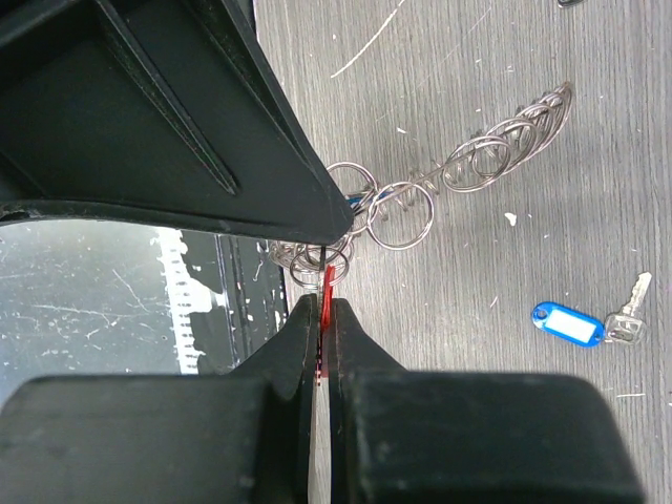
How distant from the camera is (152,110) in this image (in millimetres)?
93

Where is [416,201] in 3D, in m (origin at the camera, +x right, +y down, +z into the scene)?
(0.068, -0.044, 0.326)

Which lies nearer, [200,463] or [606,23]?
[200,463]

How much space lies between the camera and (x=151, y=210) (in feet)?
0.30

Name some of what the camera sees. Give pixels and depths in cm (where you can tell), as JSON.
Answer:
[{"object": "keyring", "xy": [462, 168]}, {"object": "red tag", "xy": [329, 286]}, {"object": "blue tag", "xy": [572, 322], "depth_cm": 29.8}]

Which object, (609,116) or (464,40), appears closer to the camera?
(609,116)

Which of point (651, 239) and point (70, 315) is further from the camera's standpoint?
point (70, 315)

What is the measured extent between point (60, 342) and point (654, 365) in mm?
580

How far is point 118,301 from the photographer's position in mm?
441

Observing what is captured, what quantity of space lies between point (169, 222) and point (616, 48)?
1.028 ft

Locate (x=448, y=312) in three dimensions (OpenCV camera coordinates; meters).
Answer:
(0.095, 0.045, 0.331)

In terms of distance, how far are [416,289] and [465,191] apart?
0.09 meters

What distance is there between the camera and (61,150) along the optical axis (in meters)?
0.09

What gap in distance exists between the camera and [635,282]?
28.5 centimetres

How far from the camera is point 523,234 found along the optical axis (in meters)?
0.30

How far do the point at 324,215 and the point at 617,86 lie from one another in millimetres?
268

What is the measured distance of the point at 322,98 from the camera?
0.34 meters

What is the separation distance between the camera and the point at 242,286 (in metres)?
0.39
